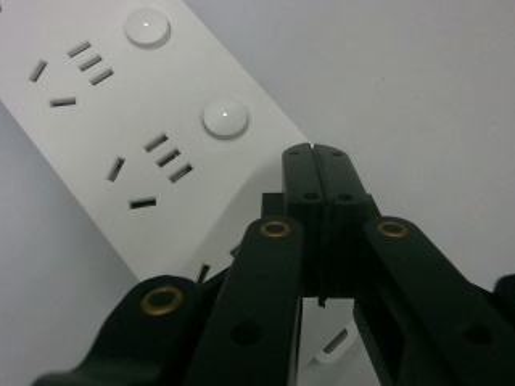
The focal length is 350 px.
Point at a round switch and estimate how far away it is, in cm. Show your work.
Pixel: (224, 118)
Endpoints: (203, 119), (247, 119)
Size in pixels = 247 - 203 = 44 px
Physical size ~ 1.4 cm
Depth = focal length * physical size / size in pixels = 350 * 1.4 / 44 = 11.1 cm
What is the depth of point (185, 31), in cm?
12.1
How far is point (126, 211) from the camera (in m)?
0.10
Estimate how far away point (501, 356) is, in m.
0.05
